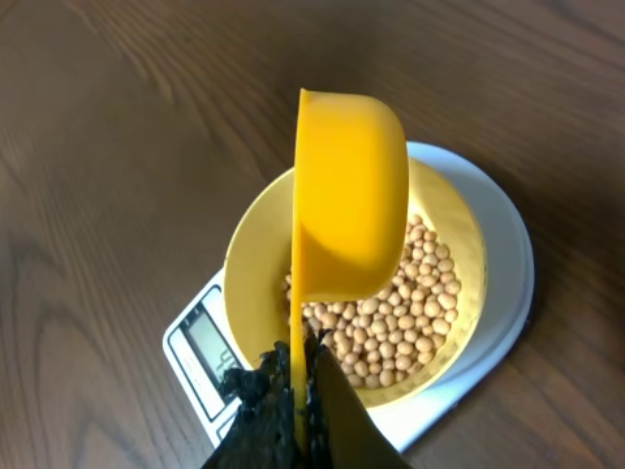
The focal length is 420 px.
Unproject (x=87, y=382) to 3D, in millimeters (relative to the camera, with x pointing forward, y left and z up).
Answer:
(317, 175, -115)

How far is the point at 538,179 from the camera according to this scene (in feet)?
0.841

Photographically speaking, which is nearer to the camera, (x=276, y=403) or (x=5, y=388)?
(x=276, y=403)

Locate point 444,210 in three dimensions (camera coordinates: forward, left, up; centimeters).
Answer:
(19.5, -5.9, 1.1)

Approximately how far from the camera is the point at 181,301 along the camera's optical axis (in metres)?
0.314

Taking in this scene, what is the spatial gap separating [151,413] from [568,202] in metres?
0.295

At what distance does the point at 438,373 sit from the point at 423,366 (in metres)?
0.038

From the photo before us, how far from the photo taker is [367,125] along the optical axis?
109 millimetres

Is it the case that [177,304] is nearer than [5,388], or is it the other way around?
[177,304]

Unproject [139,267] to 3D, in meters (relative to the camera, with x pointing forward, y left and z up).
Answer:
(0.342, 0.143, -0.028)

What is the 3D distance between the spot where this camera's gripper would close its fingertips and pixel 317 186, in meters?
0.047

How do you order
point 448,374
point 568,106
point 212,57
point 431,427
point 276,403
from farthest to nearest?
1. point 212,57
2. point 568,106
3. point 431,427
4. point 448,374
5. point 276,403

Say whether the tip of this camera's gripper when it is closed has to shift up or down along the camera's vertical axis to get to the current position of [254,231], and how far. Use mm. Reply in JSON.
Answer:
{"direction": "up", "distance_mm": 36}

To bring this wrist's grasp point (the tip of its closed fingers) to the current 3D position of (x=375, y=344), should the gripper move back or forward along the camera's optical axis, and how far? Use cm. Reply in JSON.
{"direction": "forward", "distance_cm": 10.7}

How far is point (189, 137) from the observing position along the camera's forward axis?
1.253 ft

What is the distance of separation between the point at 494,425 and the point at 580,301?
0.253 ft

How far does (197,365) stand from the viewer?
26.8 centimetres

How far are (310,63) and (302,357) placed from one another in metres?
0.328

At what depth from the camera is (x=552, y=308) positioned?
0.228 metres

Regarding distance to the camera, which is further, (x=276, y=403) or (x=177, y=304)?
(x=177, y=304)

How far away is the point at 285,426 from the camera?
0.220 ft

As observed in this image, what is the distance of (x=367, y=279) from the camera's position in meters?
0.113

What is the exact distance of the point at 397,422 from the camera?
211 mm

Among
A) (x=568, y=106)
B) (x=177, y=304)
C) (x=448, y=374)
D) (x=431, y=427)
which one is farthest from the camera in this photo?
(x=177, y=304)

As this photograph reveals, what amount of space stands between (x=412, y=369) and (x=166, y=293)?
0.204 m

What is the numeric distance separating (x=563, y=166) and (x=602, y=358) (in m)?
0.109

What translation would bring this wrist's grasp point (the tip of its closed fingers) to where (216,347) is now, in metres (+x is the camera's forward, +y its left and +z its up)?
(0.172, 0.055, -0.037)
